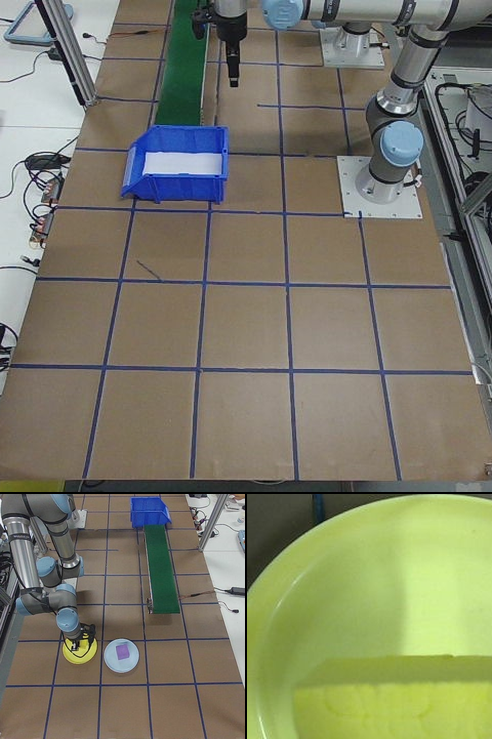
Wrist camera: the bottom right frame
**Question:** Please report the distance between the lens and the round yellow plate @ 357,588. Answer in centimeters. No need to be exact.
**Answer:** 22 cm

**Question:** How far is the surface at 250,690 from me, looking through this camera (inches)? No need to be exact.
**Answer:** 9 in

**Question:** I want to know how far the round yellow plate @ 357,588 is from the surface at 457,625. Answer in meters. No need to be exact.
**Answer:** 0.05 m

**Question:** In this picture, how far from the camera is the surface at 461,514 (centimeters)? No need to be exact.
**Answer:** 21 cm

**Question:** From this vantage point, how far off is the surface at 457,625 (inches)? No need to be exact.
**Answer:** 9 in

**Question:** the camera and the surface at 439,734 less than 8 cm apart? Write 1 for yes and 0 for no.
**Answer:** 0

